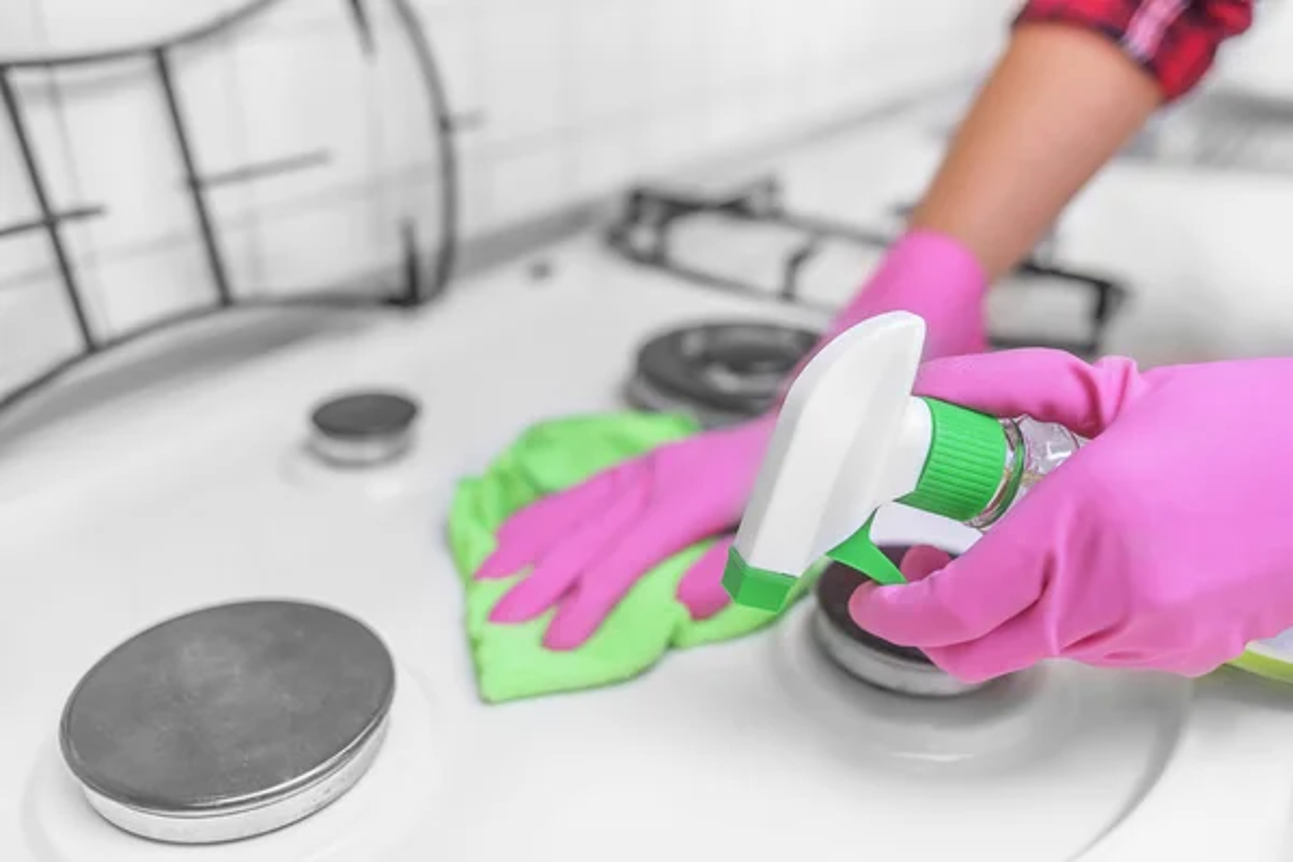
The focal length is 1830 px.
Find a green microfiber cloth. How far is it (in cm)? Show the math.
Position in the image: (634, 613)
Edges: (544, 423), (604, 682)
Span in the image = √((604 - 544)² + (682 - 423)²) = 266 px
True span ≈ 9.9 cm
Depth = focal length · true span / span in the image = 1830 · 9.9 / 266 = 68.1 cm
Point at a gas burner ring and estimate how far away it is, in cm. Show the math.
Position in the image: (718, 369)
Edges: (628, 386), (817, 339)
Span in the image = √((817 - 628)² + (386 - 339)²) = 195 px
True span ≈ 9.0 cm
Depth = focal length · true span / span in the image = 1830 · 9.0 / 195 = 84.5 cm
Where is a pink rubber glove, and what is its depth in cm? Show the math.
Position in the image: (701, 477)
Edges: (494, 619), (977, 266)
Span in the image = √((977 - 494)² + (619 - 266)²) = 598 px
True span ≈ 23.3 cm
Depth = focal length · true span / span in the image = 1830 · 23.3 / 598 = 71.3 cm
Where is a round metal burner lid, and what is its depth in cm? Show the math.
Position in the image: (229, 710)
Edges: (65, 748), (393, 666)
Span in the image = √((393 - 65)² + (748 - 666)²) = 338 px
True span ≈ 11.0 cm
Depth = focal length · true span / span in the image = 1830 · 11.0 / 338 = 59.6 cm
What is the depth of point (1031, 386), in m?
0.602
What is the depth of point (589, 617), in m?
0.667
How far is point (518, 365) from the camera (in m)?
0.886
